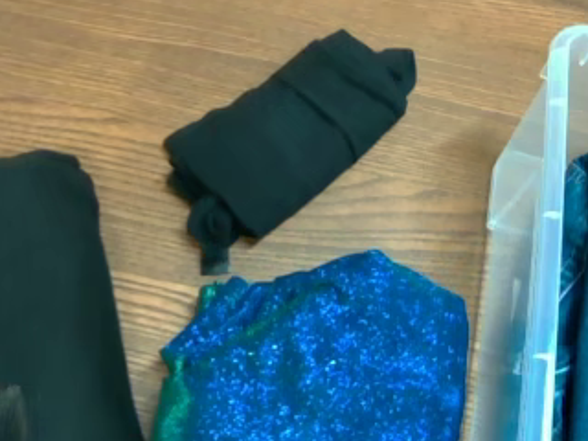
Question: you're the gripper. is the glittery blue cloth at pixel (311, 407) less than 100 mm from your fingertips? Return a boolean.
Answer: False

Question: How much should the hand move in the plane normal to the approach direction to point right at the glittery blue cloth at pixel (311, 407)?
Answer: 2 mm to the right, 165 mm down

